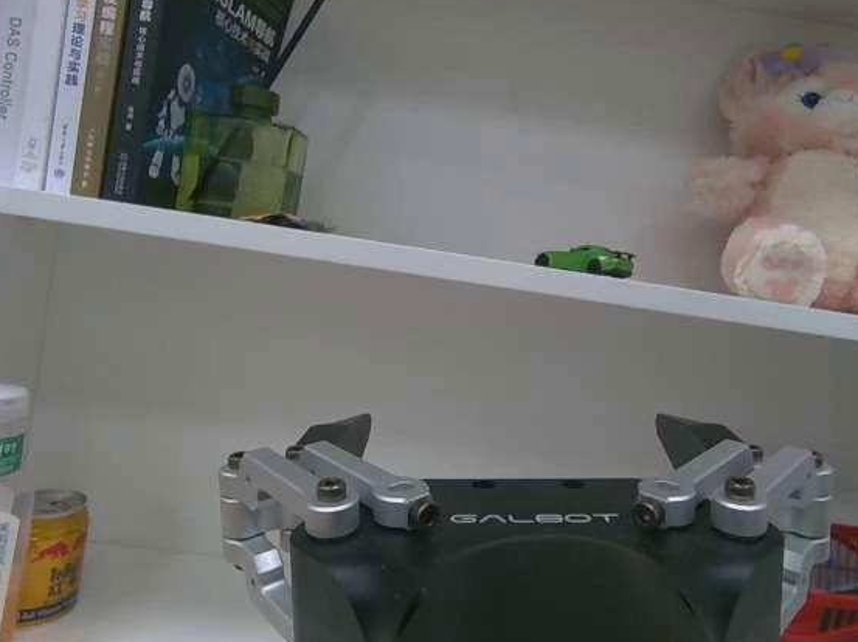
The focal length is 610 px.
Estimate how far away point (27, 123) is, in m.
0.44
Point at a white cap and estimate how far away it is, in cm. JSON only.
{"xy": [6, 402], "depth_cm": 41.8}
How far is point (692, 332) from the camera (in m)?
0.67
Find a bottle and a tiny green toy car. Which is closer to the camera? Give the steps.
Bottle: at (244, 160), depth ≈ 50.9 cm
Tiny green toy car: at (599, 261), depth ≈ 46.2 cm
Compare the depths: 46.2 < 50.9
Closer: tiny green toy car
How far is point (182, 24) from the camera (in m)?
0.47
